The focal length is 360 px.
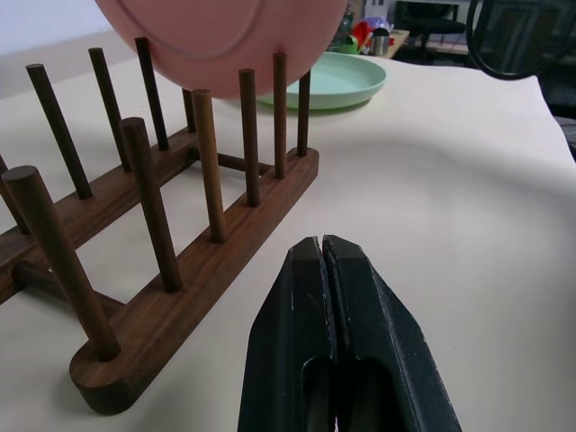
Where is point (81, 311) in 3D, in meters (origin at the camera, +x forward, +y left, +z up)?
(0.118, 0.068, -0.032)

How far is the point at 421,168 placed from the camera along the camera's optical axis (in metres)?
0.292

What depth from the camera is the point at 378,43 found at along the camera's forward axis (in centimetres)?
129.7

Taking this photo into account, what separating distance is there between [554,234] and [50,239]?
270mm

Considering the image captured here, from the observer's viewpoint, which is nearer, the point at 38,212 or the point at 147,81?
the point at 38,212

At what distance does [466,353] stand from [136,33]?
27.0 cm

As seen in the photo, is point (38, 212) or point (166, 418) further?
point (166, 418)

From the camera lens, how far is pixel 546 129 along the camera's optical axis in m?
0.367

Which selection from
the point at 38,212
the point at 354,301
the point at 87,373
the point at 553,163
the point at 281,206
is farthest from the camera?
the point at 553,163

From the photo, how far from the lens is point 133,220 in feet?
0.767

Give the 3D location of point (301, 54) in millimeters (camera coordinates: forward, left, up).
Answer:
(200, -9, 91)

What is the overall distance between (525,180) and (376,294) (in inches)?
10.86

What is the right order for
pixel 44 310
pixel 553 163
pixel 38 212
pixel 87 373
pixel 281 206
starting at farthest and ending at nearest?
pixel 553 163, pixel 281 206, pixel 44 310, pixel 87 373, pixel 38 212

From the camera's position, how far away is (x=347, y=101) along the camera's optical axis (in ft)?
1.263

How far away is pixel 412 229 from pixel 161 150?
0.626 feet

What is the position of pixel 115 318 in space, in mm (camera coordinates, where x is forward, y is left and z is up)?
(148, 71, -43)

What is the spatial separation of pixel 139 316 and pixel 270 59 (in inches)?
6.10

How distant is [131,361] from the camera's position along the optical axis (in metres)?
0.134

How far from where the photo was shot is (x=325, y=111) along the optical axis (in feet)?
1.281

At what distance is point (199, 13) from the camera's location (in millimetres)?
210

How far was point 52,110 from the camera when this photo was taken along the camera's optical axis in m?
0.189

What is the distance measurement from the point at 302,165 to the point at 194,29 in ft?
0.363

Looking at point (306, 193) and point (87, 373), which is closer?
point (87, 373)
